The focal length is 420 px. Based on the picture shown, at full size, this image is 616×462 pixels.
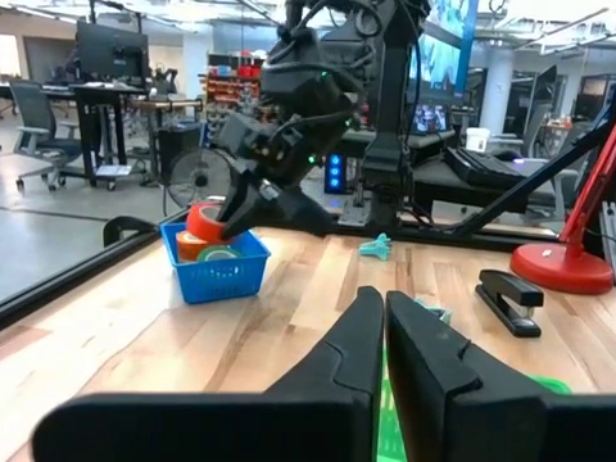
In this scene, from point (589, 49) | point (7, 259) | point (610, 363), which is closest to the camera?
point (610, 363)

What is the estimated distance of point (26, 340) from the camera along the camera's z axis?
409 millimetres

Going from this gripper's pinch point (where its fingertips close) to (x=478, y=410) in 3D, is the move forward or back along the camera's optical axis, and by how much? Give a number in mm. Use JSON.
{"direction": "back", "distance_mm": 59}

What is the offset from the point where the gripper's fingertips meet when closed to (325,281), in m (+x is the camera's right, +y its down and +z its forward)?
(0.003, 0.044, 0.420)

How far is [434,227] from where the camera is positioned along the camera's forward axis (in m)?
0.723

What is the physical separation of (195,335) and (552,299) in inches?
17.21

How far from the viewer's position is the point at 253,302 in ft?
1.548

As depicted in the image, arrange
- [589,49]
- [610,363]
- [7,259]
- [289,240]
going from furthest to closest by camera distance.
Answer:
[589,49] → [7,259] → [289,240] → [610,363]

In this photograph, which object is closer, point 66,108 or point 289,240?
point 289,240

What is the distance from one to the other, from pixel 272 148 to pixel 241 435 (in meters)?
0.415

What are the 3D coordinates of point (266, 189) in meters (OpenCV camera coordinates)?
(-0.045, -0.046, 0.462)

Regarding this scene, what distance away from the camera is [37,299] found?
18.27 inches

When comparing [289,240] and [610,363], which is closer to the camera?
[610,363]

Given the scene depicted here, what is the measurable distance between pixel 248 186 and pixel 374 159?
0.945 ft

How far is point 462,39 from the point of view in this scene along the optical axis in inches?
44.28

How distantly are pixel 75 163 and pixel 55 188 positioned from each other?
306 millimetres

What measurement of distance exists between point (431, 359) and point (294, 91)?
14.98 inches

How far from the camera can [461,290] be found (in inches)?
20.70

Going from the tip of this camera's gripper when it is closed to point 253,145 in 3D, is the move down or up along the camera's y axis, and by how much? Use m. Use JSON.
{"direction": "up", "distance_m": 0.108}

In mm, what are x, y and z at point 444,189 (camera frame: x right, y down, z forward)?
(327, -100, 969)

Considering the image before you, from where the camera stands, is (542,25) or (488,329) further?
(542,25)

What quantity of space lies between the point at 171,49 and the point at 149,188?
60.09 inches

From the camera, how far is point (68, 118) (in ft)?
12.357

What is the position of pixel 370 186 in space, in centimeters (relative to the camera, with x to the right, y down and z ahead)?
(10.8, -7.6, 71.3)

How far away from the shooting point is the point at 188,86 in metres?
4.307

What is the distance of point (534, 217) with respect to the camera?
824 millimetres

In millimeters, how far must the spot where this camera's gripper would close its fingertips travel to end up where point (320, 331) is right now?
329
